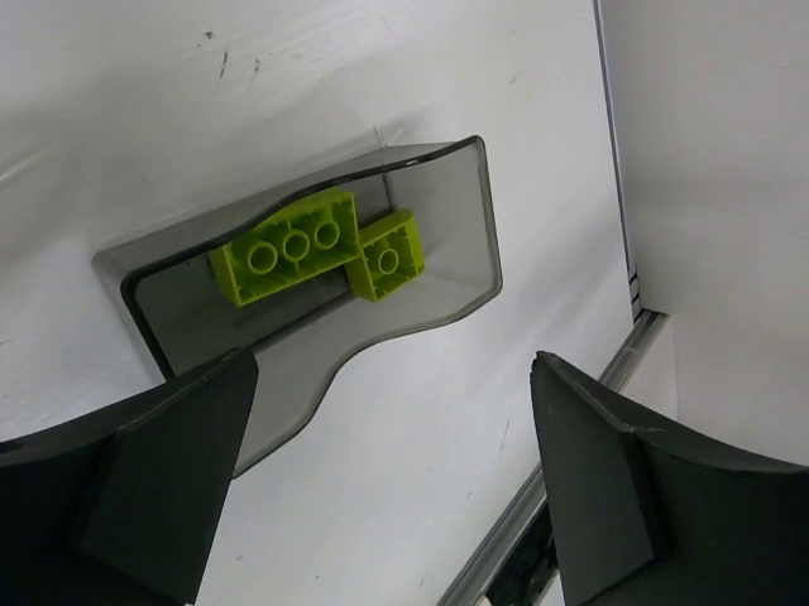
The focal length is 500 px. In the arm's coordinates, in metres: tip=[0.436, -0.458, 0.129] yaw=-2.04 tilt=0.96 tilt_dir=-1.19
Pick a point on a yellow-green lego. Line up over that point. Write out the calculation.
Yellow-green lego: pixel (388, 261)
Going straight down, the gripper lands at: (230, 306)
Offset right in the picture ≈ 0.077 m
Offset up in the picture ≈ 0.016 m
Picture right, in the arm's axes = (cos(yaw), sin(yaw)) = (cos(-2.04), sin(-2.04)) = (-0.452, -0.892)
Picture up, in the arm's axes = (-sin(yaw), cos(yaw)) = (0.892, -0.452)
Move = offset right × picture right + offset up × picture up = 0.077 × (-0.452, -0.892) + 0.016 × (0.892, -0.452) = (-0.021, -0.076) m
New position = tip + move = (0.436, -0.458) + (-0.021, -0.076) = (0.415, -0.534) m
Length of the move = √((-0.021)² + (-0.076)²) = 0.079 m
Lined up before moving (within 0.02 m)? 0.079 ≥ 0.02, so no
